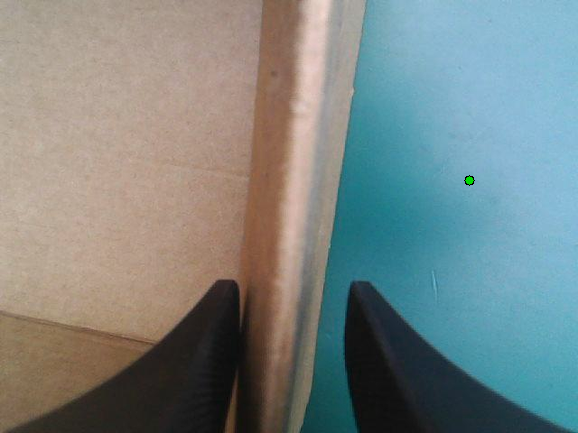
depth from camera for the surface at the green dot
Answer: 0.160 m
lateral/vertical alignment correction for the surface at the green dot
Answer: Right: 0.063 m, up: 0.022 m
